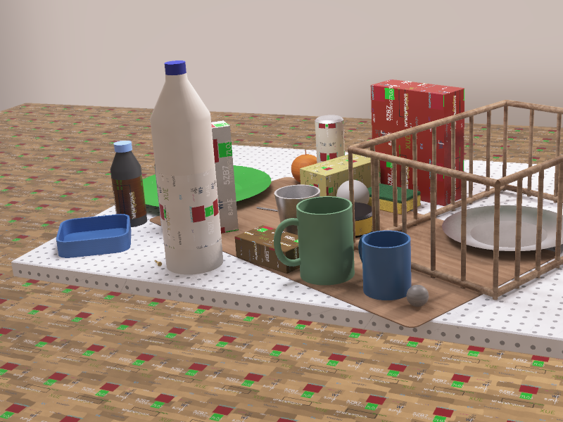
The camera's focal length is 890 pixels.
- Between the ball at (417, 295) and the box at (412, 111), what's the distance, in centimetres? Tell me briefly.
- I'd say 48 cm.
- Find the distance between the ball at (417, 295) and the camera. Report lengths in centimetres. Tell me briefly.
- Roughly 116 cm from the viewpoint.
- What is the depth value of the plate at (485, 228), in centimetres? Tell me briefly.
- Its depth is about 142 cm.
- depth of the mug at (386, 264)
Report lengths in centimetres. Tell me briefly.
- The depth is 118 cm.
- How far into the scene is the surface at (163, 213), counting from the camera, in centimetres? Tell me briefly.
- 131 cm, roughly.
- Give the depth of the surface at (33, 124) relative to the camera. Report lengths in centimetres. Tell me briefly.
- 661 cm or so.
